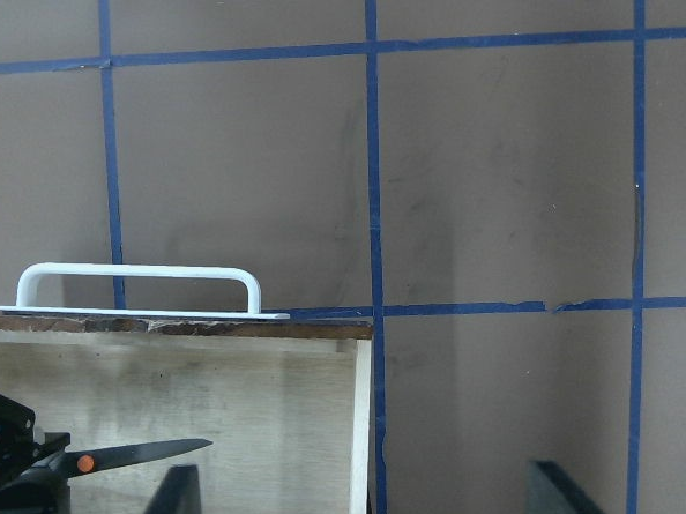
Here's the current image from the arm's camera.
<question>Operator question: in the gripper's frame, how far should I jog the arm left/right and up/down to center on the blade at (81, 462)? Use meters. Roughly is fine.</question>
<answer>Left 0.16 meters and down 0.07 meters</answer>
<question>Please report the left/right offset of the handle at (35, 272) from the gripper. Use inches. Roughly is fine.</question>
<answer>Left 8 inches</answer>
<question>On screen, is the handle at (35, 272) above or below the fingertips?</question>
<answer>Above</answer>
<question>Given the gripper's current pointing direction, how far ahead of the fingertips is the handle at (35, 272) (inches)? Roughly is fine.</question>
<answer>Around 8 inches</answer>
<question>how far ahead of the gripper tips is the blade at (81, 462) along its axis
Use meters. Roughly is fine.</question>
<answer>Around 0.16 meters</answer>
